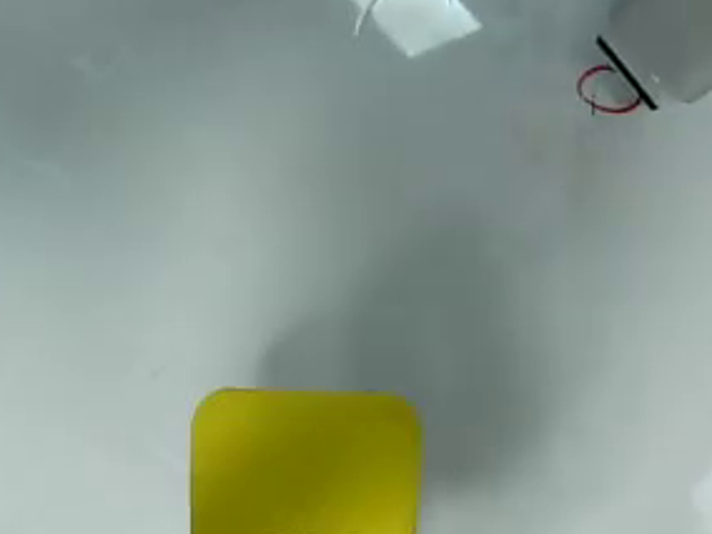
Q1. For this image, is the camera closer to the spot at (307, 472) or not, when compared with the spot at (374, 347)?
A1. Yes

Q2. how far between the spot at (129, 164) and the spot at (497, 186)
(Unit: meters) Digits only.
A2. 0.137

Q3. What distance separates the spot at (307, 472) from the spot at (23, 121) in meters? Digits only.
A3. 0.187

